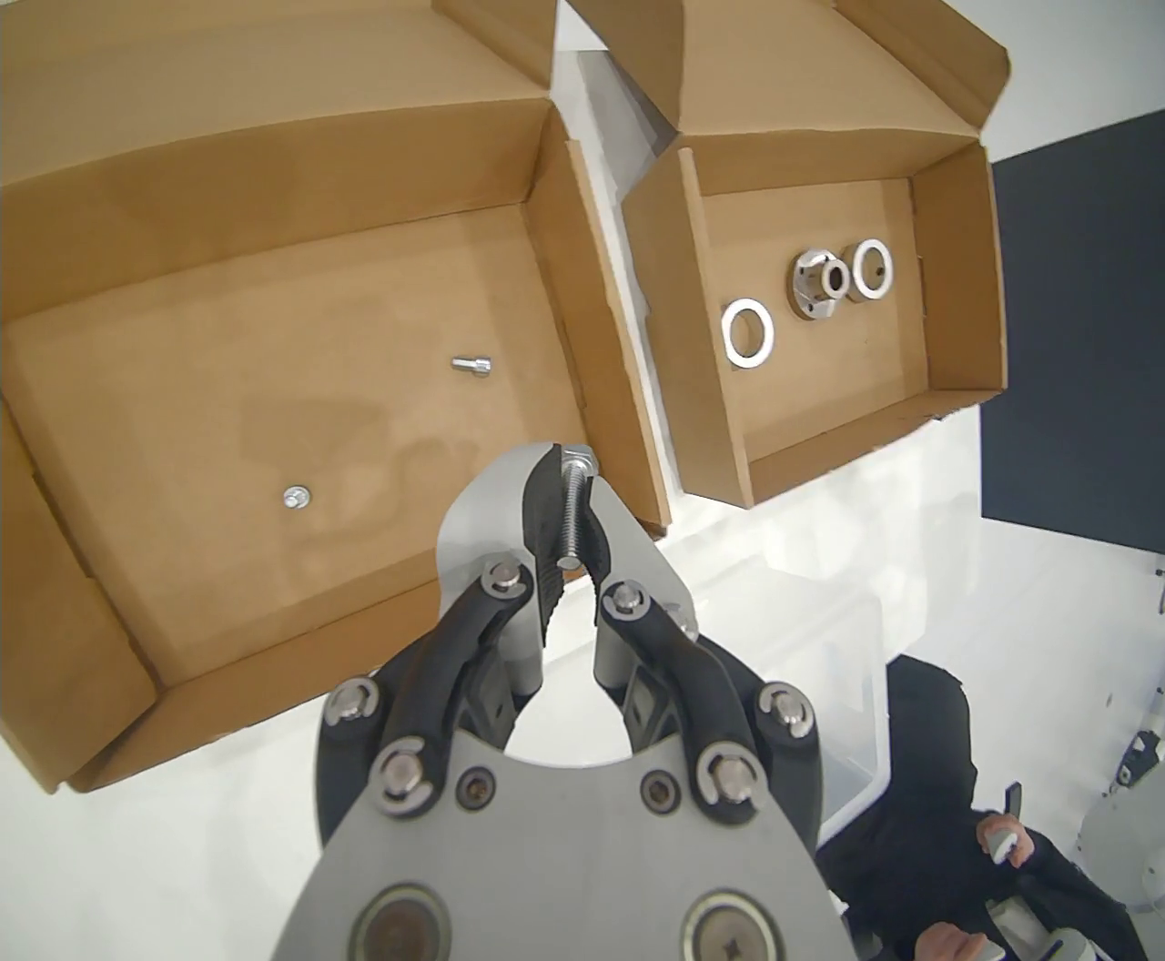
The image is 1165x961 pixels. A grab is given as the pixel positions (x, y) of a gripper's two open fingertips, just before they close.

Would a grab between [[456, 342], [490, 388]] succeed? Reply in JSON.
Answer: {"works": false, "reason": "slips"}

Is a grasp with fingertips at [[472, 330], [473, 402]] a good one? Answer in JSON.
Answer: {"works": true}

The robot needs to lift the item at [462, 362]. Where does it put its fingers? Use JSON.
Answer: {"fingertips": [[470, 392], [476, 338]]}

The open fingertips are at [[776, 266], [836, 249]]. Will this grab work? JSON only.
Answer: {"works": false, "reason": "slips"}

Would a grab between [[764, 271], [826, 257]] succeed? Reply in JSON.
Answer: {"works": false, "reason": "slips"}

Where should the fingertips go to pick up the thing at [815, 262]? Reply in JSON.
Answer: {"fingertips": [[811, 233], [814, 337]]}

